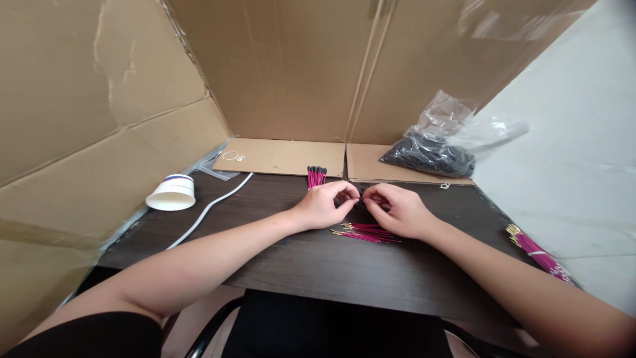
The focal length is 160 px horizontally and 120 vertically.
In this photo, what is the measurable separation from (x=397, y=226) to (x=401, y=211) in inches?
1.31

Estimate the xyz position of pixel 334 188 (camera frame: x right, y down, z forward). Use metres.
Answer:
(0.028, 0.022, 0.280)

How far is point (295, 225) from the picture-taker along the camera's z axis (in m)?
0.27

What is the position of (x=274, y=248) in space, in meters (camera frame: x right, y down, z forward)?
(-0.079, 0.165, 0.289)

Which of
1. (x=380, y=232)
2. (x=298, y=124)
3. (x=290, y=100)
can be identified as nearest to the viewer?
(x=380, y=232)

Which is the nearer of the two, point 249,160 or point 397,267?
point 397,267

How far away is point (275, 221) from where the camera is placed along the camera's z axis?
265 millimetres

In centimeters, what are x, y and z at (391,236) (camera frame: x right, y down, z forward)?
(14.0, 14.6, 31.9)

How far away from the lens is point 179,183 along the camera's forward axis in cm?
33.5

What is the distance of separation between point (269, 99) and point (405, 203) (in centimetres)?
45.6

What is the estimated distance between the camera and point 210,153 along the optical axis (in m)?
0.48

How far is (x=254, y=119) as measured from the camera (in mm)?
486

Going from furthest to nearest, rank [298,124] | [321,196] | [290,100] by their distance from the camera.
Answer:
[298,124], [290,100], [321,196]

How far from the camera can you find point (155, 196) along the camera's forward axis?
30.3 centimetres

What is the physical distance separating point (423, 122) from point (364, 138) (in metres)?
0.16

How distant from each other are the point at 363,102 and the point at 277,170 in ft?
1.07

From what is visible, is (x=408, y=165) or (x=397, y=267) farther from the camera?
(x=408, y=165)

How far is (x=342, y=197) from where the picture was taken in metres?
0.34

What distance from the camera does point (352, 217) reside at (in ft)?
1.33

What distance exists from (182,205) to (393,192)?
41.8cm

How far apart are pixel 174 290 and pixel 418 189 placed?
51.6 centimetres

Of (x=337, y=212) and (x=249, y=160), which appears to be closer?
(x=337, y=212)

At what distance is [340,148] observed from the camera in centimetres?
52.5
